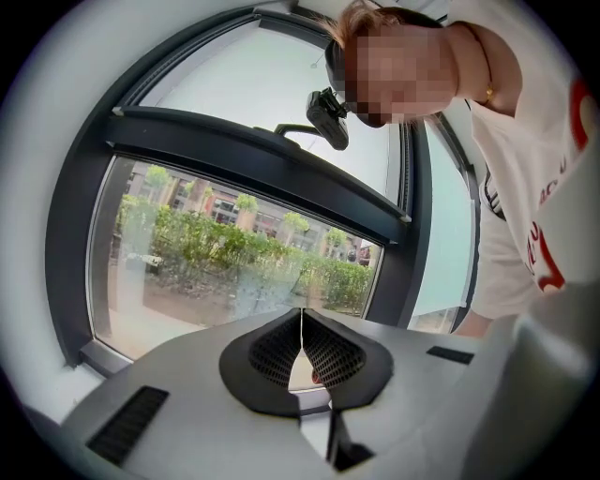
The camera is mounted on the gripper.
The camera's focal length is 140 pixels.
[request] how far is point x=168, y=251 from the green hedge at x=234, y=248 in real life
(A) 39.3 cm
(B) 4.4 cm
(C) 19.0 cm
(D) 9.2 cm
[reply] C
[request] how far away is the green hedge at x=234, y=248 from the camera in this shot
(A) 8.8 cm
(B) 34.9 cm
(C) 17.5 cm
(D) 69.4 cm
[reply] B
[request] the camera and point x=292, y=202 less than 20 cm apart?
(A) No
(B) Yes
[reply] A
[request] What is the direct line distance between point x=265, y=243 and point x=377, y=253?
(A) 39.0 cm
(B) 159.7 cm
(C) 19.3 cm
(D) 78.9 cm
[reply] A
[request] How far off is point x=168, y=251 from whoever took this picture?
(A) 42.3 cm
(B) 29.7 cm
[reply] B
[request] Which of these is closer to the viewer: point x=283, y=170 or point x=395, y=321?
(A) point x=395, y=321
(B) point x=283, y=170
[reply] B
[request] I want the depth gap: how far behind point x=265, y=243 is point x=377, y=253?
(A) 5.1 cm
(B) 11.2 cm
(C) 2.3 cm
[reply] B
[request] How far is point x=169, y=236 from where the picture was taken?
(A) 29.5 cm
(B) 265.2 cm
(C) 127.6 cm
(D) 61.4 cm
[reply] A
